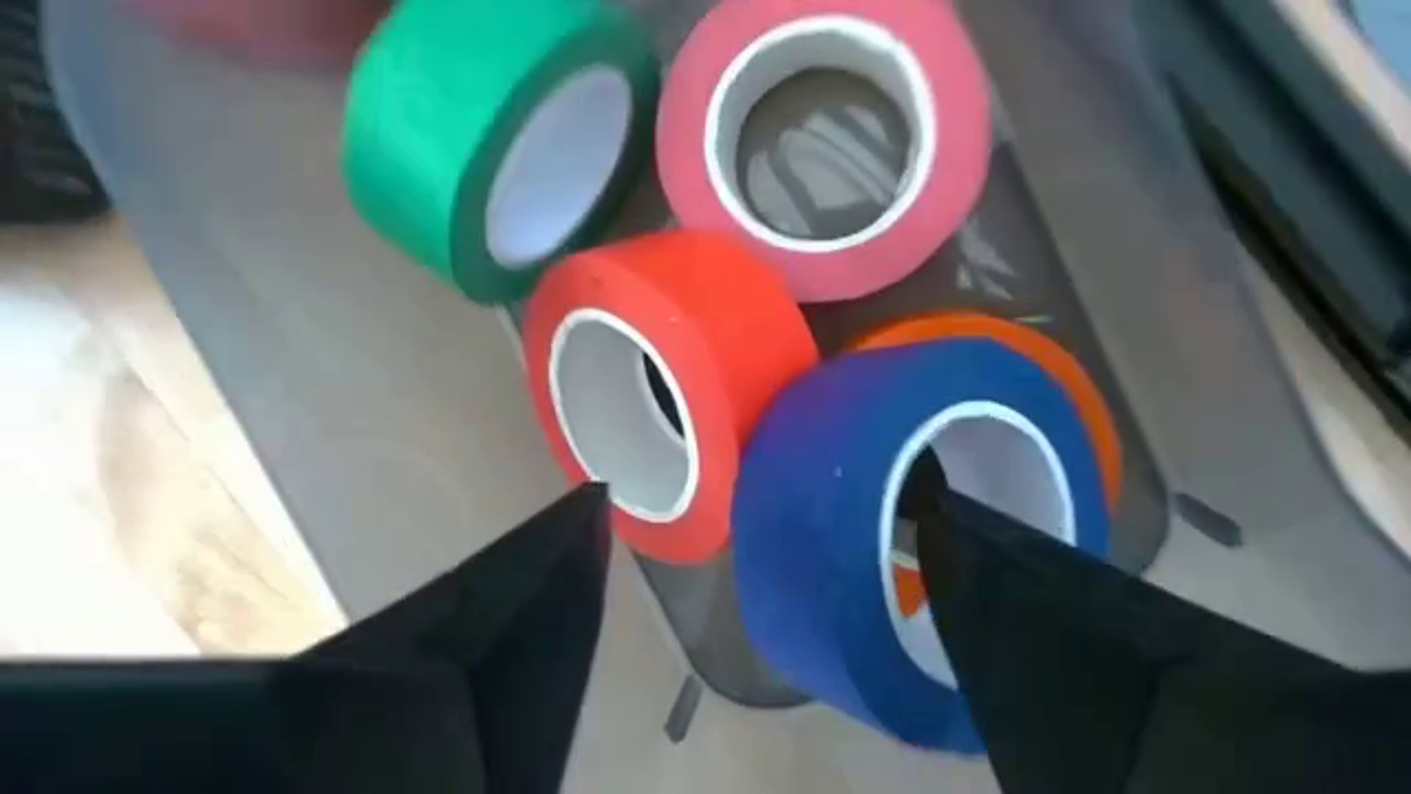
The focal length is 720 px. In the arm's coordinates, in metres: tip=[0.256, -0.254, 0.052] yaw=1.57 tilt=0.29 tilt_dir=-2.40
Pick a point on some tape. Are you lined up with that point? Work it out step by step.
Tape: pixel (819, 543)
Spot straight below the gripper: (772, 515)
Offset right in the picture ≈ 0.008 m
Offset up in the picture ≈ -0.001 m
Picture right, in the arm's axes = (cos(yaw), sin(yaw)) = (cos(1.57), sin(1.57)) = (0.001, 1.000)
Picture up, in the arm's axes = (-sin(yaw), cos(yaw)) = (-1.000, 0.001)
Move = offset right · picture right + offset up · picture up = 0.008 · (0.001, 1.000) + (-0.001) · (-1.000, 0.001) = (0.001, 0.008) m
Target = tip + move = (0.256, -0.254) + (0.001, 0.008) = (0.257, -0.246) m
Distance to move = √(0.001² + 0.008²) = 0.008 m
Lined up (within 0.02 m)? 0.008 < 0.02, so yes
